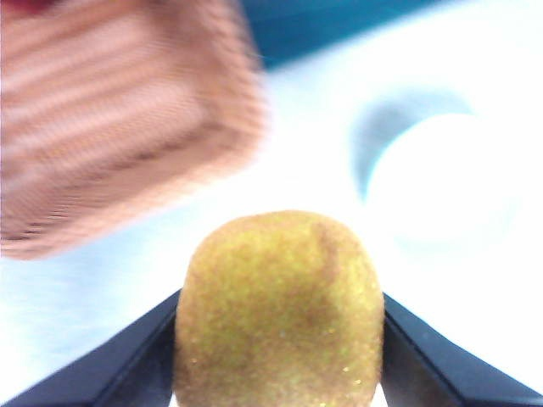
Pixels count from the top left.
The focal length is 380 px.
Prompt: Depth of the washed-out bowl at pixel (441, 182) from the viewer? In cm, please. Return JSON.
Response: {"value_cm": 33.3}

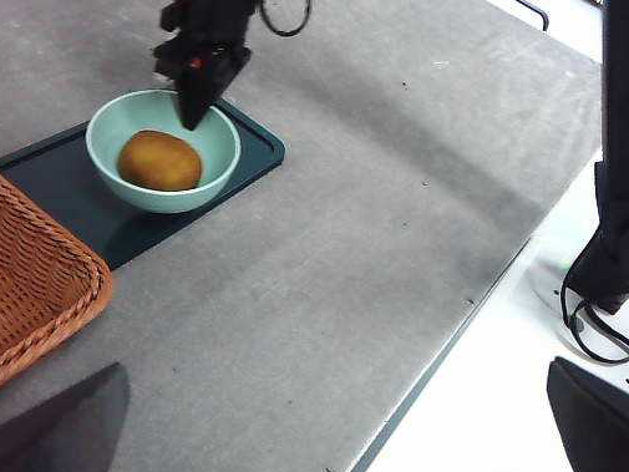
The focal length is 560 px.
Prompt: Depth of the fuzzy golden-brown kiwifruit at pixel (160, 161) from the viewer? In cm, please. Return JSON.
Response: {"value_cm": 51.7}

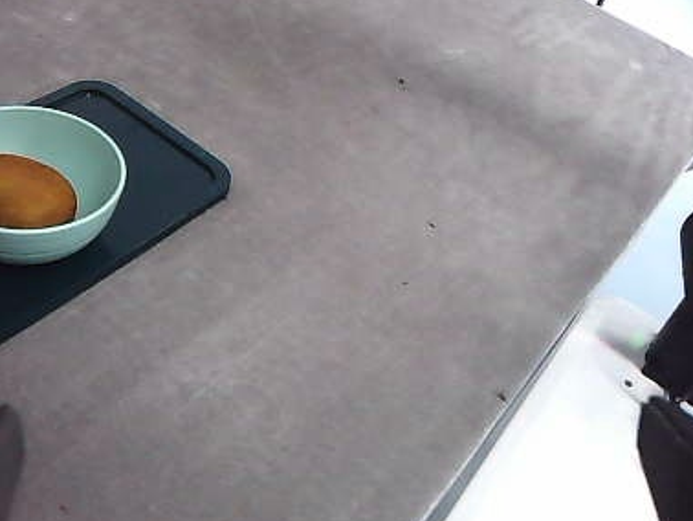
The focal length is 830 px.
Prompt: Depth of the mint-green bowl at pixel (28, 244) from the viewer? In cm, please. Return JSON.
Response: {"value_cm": 49.3}

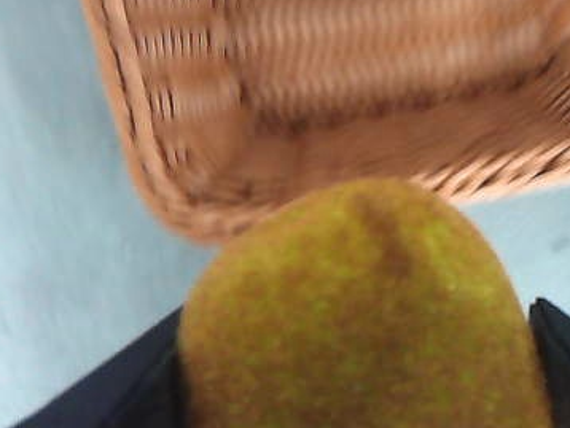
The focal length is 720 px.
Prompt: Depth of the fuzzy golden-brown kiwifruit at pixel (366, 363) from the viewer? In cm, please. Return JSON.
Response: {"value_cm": 10.0}

